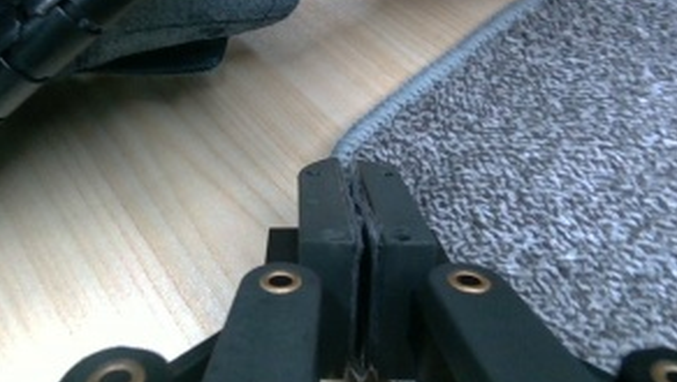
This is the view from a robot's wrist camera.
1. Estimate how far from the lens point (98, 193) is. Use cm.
Roughly 12.4cm from the viewpoint.
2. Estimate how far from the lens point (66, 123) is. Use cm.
Roughly 13.4cm from the viewpoint.
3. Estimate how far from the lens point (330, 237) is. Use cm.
Roughly 7.7cm from the viewpoint.
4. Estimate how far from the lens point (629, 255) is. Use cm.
Roughly 12.1cm from the viewpoint.
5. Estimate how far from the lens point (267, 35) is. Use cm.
Roughly 14.8cm from the viewpoint.
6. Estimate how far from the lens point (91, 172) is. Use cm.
Roughly 12.6cm from the viewpoint.
